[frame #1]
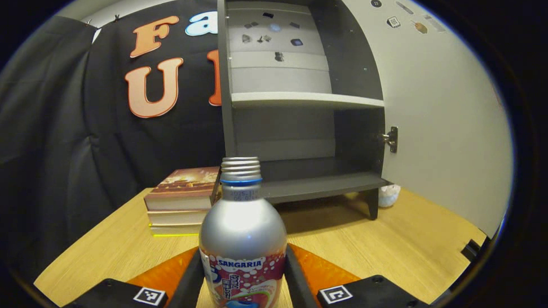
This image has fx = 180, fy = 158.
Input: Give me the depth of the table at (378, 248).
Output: 0.305 metres.
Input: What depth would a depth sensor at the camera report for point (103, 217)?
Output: 0.562 metres.
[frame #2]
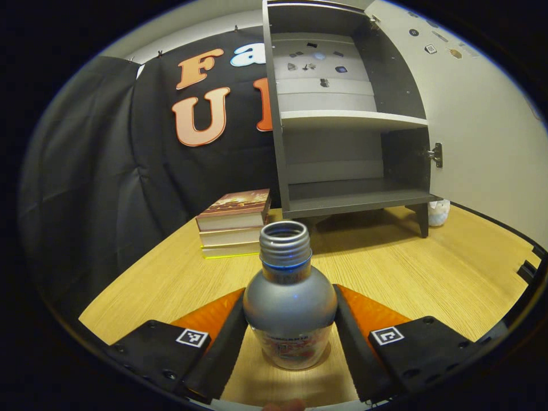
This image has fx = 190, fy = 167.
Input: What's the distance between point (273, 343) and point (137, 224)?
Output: 0.952 metres.
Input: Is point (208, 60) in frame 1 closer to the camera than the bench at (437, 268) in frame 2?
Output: No.
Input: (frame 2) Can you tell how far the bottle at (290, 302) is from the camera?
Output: 0.092 metres.
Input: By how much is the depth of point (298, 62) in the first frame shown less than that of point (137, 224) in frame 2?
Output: 0.145 metres.
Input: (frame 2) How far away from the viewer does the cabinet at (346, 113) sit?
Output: 0.289 metres.
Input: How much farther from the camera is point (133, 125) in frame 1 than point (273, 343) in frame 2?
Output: 0.587 metres.
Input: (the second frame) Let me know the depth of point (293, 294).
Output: 0.094 metres.
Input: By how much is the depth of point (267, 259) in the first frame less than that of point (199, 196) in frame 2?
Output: 0.782 metres.
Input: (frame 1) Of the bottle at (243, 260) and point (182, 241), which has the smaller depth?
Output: The bottle at (243, 260).
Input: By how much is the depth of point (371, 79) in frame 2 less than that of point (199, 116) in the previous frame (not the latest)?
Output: 0.260 metres.
